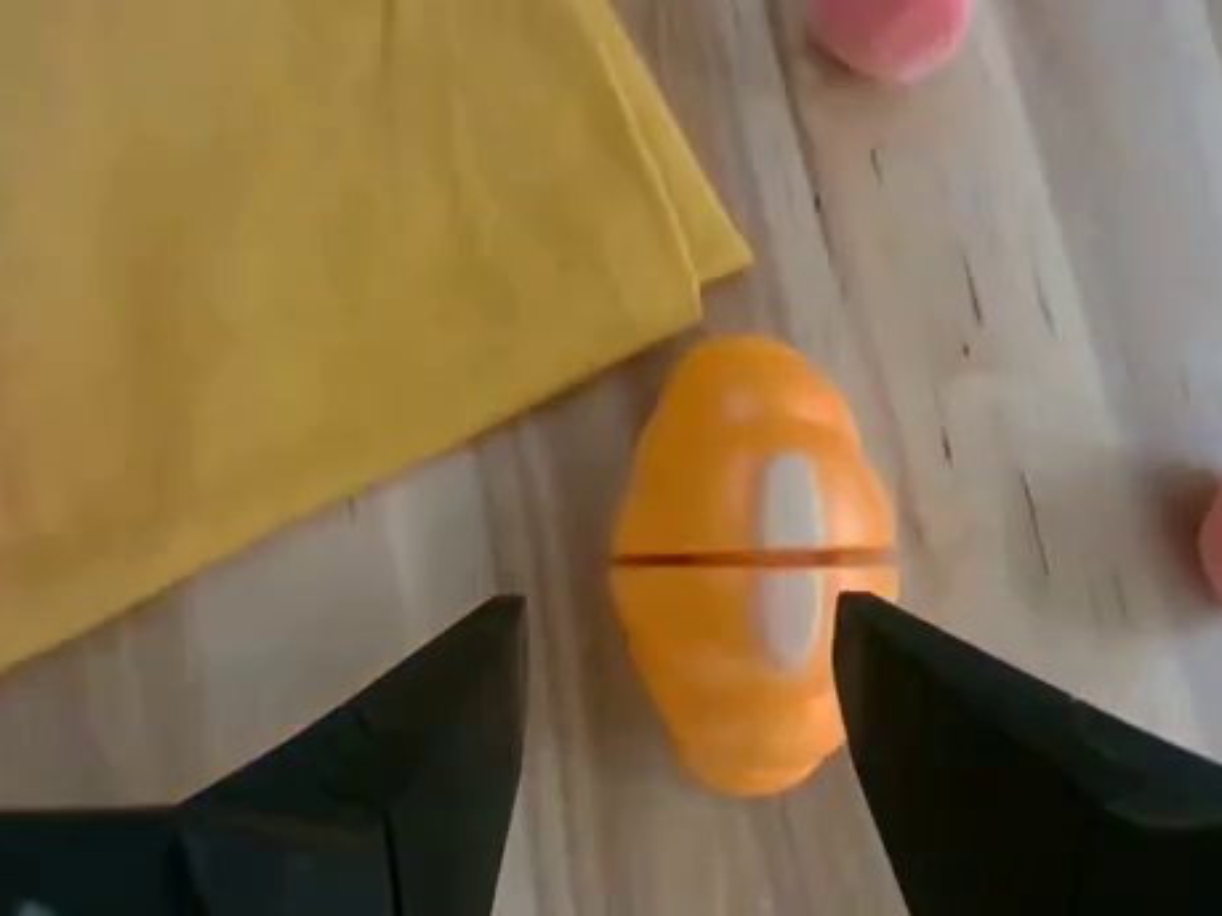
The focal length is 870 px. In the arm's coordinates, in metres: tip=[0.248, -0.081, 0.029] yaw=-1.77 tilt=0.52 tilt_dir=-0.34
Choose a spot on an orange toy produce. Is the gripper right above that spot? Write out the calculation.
Orange toy produce: pixel (757, 523)
Going straight down, the gripper lands at: (677, 626)
Error right in the picture ≈ 0.010 m
Error up in the picture ≈ 0.014 m
Picture right, in the arm's axes = (cos(yaw), sin(yaw)) = (cos(-1.77), sin(-1.77)) = (-0.198, -0.980)
Picture up, in the arm's axes = (-sin(yaw), cos(yaw)) = (0.980, -0.198)
Move = error right × picture right + error up × picture up = 0.010 × (-0.198, -0.980) + 0.014 × (0.980, -0.198) = (0.012, -0.013) m
Goal = tip + move = (0.248, -0.081) + (0.012, -0.013) = (0.260, -0.094) m
Distance to move = √(0.012² + (-0.013)²) = 0.018 m
Lined up (within 0.02 m)? 0.018 < 0.02, so yes
